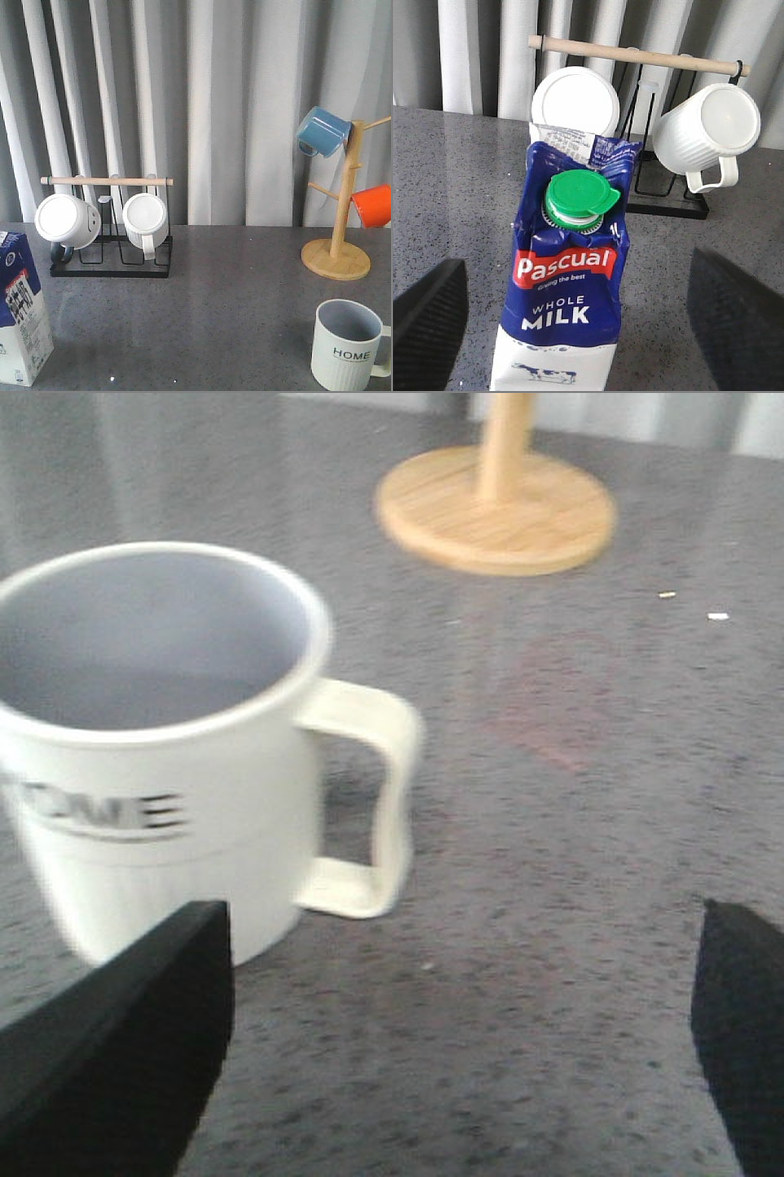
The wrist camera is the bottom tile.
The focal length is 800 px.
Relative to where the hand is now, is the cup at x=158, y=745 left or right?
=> Left.
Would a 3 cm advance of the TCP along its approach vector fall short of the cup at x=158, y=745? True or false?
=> True.
